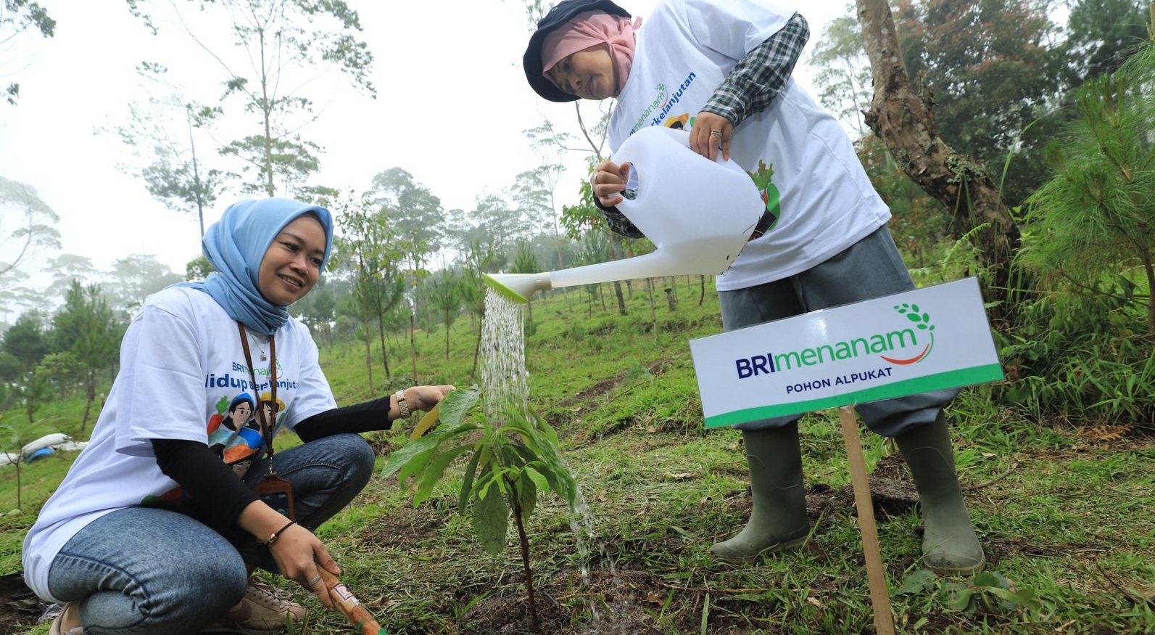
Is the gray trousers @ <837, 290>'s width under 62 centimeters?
Yep
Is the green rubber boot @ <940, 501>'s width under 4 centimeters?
Nope
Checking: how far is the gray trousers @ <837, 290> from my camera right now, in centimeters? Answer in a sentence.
In camera coordinates, the gray trousers @ <837, 290> has a depth of 149.2 centimeters.
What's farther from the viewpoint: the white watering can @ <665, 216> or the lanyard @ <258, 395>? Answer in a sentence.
Of the white watering can @ <665, 216> and the lanyard @ <258, 395>, the more remote from the camera is the lanyard.
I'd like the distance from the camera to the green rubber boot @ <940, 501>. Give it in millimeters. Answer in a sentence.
From where the picture was taken, the green rubber boot @ <940, 501> is about 1468 millimeters away.
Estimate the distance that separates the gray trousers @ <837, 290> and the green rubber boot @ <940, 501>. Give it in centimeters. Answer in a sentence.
From the gray trousers @ <837, 290> to the green rubber boot @ <940, 501> it is 51.0 centimeters.
